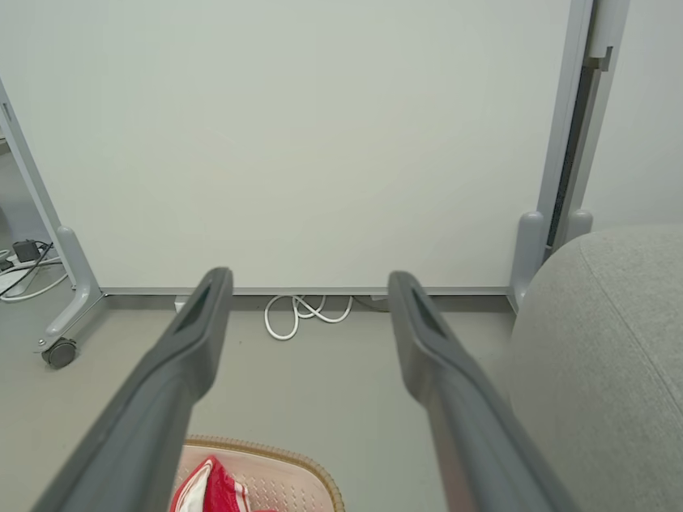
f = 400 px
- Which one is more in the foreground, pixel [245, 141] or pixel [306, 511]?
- Pixel [306, 511]
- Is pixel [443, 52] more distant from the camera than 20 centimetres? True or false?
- True
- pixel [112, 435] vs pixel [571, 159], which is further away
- Pixel [571, 159]
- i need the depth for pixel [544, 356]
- 41.7 centimetres
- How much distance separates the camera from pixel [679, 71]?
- 58.9 centimetres
